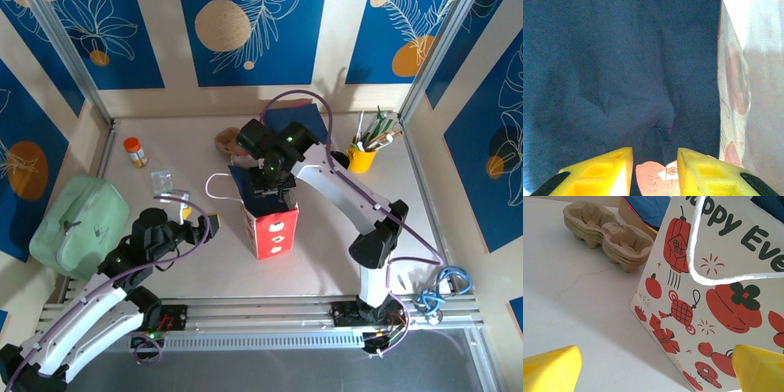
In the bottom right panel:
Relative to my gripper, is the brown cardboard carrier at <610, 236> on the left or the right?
left
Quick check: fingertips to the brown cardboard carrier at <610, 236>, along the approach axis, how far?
around 30 centimeters
